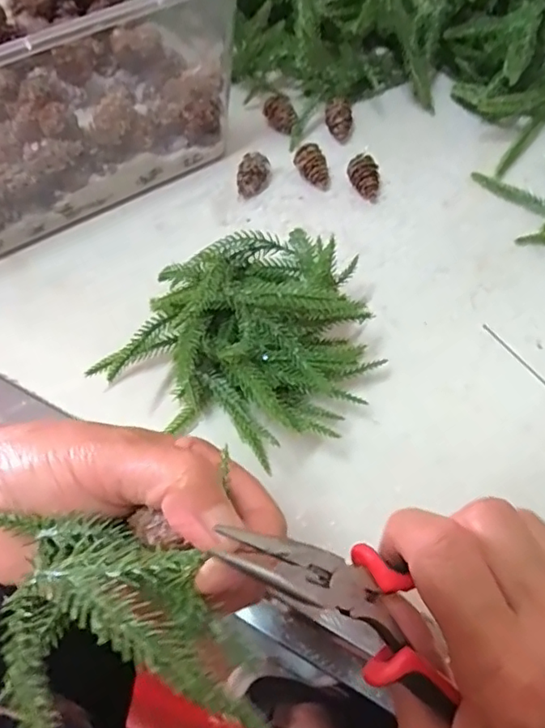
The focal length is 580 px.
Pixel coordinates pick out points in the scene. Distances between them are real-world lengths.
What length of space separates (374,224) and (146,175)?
177 mm

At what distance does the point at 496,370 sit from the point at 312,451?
0.132 m

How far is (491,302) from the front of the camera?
1.305 feet

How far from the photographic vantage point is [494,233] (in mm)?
426

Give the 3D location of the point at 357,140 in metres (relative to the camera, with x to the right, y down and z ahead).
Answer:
(0.070, -0.184, 0.480)

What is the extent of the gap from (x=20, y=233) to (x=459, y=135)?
356mm

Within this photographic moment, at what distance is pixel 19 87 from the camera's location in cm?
43.9

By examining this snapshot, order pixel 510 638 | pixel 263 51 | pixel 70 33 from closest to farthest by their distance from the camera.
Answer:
pixel 510 638 < pixel 70 33 < pixel 263 51

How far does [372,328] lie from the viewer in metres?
0.388

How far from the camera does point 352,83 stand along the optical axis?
1.604 ft

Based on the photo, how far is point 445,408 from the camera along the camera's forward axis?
359 millimetres

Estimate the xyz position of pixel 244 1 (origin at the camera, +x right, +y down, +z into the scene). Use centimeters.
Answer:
(-2.3, -30.6, 49.4)

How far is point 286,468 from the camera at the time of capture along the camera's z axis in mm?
340

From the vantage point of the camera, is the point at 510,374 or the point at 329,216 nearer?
the point at 510,374

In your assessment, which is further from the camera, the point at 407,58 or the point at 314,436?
the point at 407,58

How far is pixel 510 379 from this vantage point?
368mm

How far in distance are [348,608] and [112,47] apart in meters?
0.482

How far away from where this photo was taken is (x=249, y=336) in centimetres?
32.9

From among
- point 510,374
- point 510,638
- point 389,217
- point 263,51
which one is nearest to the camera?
point 510,638

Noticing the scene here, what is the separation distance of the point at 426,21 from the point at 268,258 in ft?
0.869

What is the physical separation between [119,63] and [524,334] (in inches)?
15.41

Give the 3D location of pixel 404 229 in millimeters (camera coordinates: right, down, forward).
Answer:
(98, -100, 432)

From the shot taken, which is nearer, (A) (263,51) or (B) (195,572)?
(B) (195,572)
